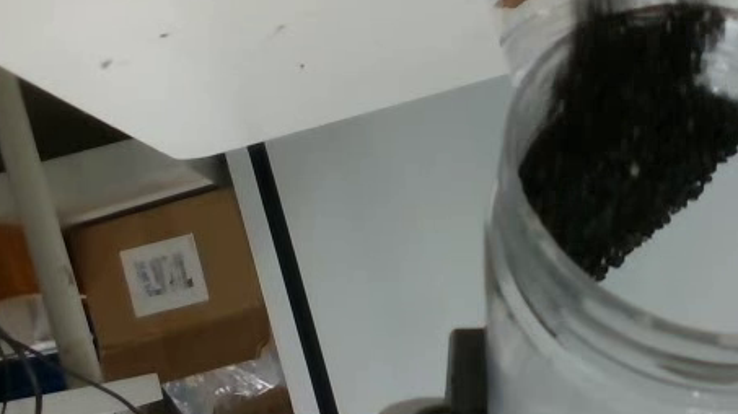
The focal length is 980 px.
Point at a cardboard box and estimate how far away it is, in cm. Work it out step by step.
Position in the image: (168, 273)
Opposite edges: (149, 210), (192, 373)
Apparent size = sqrt((192 - 149)^2 + (373 - 210)^2) = 169 px
Physical size: about 23.0 cm
Distance = focal length * physical size / apparent size = 980 * 23.0 / 169 = 133.4 cm
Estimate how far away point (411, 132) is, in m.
1.03
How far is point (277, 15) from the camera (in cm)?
58.4
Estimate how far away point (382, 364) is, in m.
1.06
